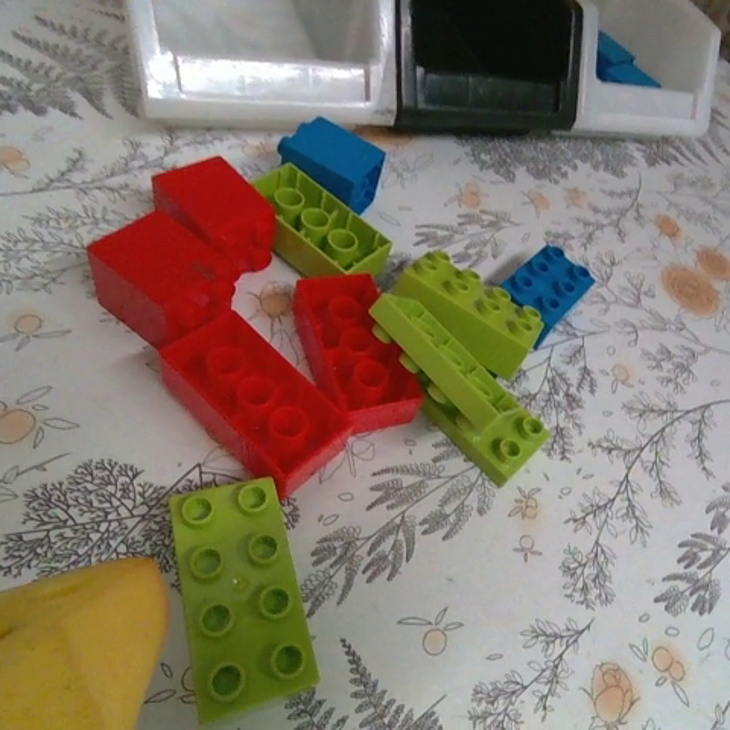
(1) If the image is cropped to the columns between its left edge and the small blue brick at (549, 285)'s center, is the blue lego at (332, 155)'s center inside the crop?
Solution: Yes.
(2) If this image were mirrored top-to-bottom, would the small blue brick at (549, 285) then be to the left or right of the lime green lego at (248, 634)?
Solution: Right.
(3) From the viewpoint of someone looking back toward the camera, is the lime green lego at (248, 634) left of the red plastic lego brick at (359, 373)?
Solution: No.
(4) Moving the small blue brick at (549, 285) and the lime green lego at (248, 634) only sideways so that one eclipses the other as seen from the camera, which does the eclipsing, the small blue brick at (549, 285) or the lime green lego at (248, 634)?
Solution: The lime green lego.
